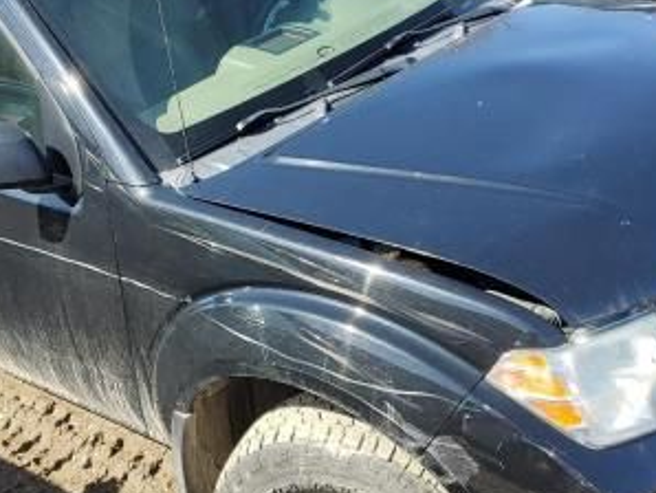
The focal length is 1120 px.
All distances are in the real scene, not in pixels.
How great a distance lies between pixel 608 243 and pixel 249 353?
808mm

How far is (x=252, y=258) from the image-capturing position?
252cm

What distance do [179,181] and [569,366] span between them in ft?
3.43

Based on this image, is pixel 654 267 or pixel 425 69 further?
pixel 425 69

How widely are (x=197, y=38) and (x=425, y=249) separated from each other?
43.0 inches

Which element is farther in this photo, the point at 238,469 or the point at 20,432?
the point at 20,432

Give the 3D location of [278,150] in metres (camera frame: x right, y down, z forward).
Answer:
(-0.12, -0.24, 2.77)

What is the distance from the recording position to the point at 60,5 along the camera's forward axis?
9.81ft

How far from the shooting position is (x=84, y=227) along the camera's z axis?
2861mm

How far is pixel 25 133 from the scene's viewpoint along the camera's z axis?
9.38 ft

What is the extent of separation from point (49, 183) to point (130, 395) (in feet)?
2.04

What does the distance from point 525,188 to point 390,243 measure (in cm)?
34

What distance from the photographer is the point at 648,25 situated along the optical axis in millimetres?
3358

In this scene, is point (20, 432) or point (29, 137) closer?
point (29, 137)

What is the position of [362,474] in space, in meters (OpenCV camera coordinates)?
(0.07, 0.50, 2.46)

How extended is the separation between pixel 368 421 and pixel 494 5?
1731 mm

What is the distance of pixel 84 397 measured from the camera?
3.25 metres

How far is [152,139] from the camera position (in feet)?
9.23

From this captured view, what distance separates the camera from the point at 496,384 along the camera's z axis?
2.23 m

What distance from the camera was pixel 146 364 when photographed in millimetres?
2894

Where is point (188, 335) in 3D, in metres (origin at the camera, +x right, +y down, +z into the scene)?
(-0.34, 0.22, 2.69)

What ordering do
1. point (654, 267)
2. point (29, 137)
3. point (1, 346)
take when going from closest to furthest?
point (654, 267) → point (29, 137) → point (1, 346)

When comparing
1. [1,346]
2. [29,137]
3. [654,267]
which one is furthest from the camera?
[1,346]
